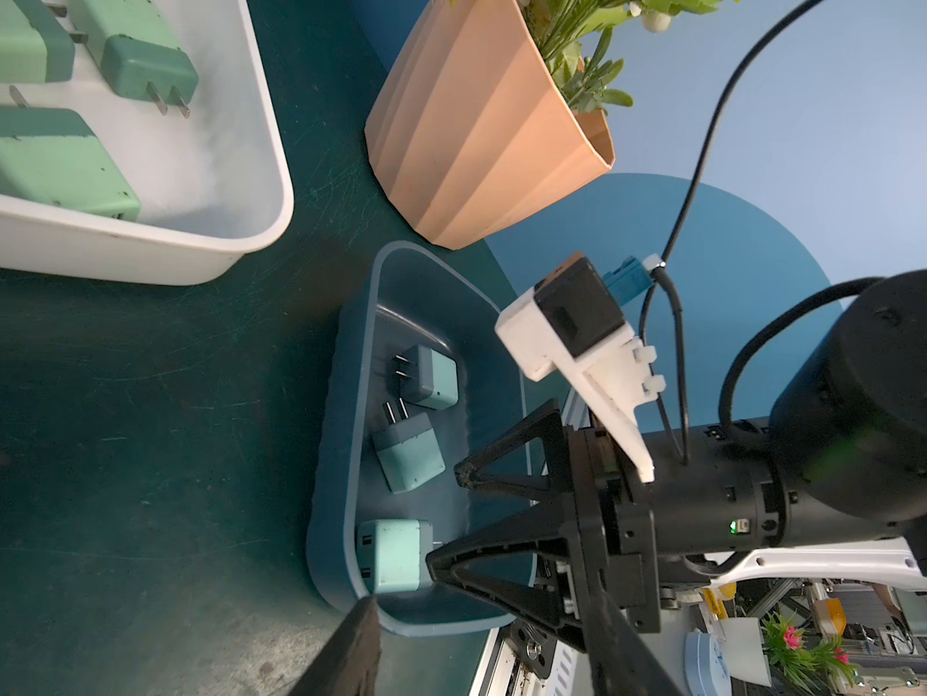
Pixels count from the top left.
<question>Pulling the white bin at (203, 167) to centre it in the picture: is the trailing edge its left or right side?</question>
<answer>left</answer>
<question>Which way should the white bin at (203, 167) slide to get closer to the centre of the photo, left or right?</question>
<answer>right</answer>
